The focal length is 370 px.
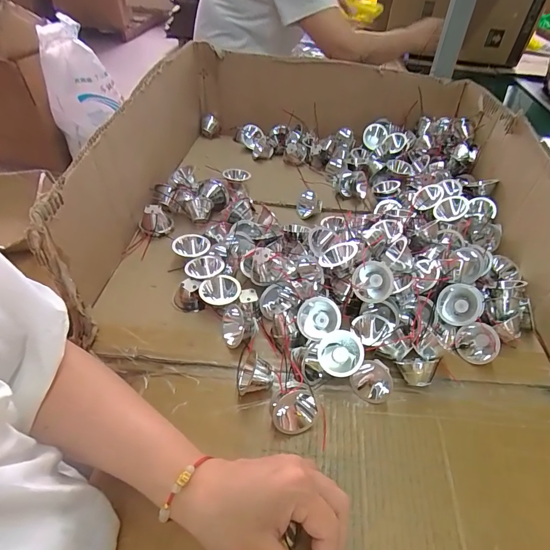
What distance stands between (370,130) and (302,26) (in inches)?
11.95

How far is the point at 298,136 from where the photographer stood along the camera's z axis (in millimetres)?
691

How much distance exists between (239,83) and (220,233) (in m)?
0.332

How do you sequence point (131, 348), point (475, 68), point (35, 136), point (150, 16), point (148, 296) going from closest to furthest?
point (131, 348), point (148, 296), point (475, 68), point (35, 136), point (150, 16)

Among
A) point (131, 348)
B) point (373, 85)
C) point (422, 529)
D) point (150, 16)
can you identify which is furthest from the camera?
point (150, 16)

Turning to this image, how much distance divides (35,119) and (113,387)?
4.096 ft

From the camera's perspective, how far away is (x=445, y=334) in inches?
14.48

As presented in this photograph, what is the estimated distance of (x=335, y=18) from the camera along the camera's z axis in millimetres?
742

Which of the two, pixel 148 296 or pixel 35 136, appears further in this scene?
pixel 35 136

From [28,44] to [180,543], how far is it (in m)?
1.278

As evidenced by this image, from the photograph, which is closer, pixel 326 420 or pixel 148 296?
pixel 326 420

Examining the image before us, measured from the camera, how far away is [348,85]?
1.996 ft

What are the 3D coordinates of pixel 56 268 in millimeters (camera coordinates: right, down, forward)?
(-174, -3, 318)

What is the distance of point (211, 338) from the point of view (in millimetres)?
383

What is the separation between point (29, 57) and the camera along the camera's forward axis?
111.0 cm

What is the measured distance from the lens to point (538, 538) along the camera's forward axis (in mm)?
246

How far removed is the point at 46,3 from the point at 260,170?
1484 mm

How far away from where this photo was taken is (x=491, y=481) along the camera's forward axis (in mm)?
281

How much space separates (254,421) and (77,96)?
4.122 ft

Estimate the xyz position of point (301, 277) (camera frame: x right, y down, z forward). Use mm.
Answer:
(33, 5, 414)

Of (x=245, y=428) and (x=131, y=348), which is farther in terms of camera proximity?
(x=131, y=348)

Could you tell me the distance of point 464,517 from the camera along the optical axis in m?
0.262

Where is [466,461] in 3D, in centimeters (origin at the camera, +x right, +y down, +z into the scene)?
(17.0, 16.6, 29.5)
